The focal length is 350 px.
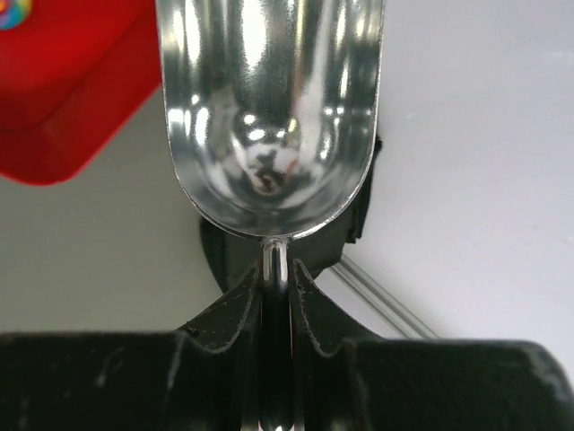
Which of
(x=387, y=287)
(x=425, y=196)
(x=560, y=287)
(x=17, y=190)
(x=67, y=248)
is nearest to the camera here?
(x=17, y=190)

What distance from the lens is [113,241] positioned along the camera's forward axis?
0.289 metres

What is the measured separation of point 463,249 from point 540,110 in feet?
0.603

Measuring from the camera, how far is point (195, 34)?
9.6cm

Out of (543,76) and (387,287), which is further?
(387,287)

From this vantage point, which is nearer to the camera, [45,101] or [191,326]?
[191,326]

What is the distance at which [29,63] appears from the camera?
178 mm

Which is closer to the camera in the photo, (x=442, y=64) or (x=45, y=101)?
(x=45, y=101)

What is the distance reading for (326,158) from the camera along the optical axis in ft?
0.374

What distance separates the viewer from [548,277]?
0.351 metres

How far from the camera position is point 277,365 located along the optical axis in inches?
3.45

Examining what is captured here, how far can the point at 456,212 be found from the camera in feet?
1.303

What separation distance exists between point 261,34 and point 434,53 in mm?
288

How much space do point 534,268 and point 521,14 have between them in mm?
239

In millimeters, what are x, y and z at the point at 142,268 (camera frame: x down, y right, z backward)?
(47, -138, -333)

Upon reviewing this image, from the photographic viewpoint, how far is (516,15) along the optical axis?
261 millimetres

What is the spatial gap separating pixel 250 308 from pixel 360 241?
501 mm

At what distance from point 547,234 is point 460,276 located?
0.428 ft

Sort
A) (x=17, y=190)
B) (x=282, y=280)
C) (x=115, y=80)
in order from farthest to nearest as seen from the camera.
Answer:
(x=17, y=190) > (x=115, y=80) > (x=282, y=280)

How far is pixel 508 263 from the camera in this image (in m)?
0.378

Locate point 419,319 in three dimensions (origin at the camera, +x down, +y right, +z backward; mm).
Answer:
(161, 211, -558)

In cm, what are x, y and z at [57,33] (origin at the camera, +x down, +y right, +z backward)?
(-9.5, -11.7, -17.8)

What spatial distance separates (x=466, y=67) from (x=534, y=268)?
215 mm
